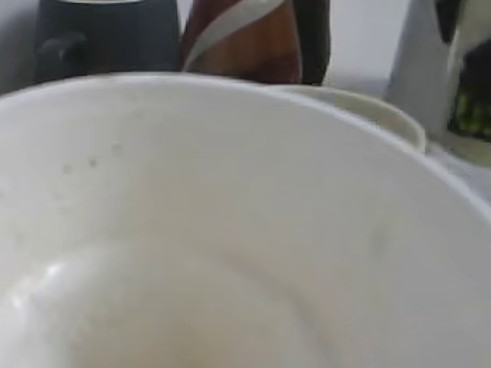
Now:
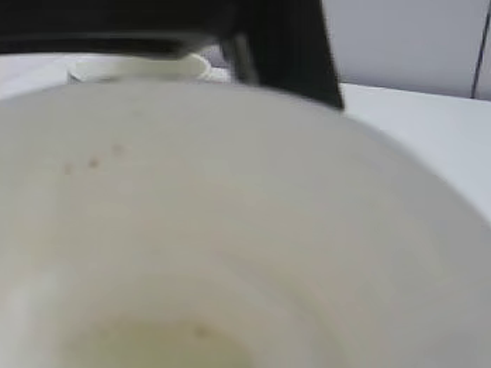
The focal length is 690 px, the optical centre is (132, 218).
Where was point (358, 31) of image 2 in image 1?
out of view
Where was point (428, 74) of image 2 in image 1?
out of view
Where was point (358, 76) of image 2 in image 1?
out of view
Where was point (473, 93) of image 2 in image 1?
out of view
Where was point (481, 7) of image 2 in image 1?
out of view
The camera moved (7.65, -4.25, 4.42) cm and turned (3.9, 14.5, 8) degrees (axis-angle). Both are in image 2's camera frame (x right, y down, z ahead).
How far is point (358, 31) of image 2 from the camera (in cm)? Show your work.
Match in image 1: out of view, so can't triangulate
Depth ≈ 66.5 cm
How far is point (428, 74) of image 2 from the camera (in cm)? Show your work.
Match in image 1: out of view, so can't triangulate
Depth ≈ 63.6 cm
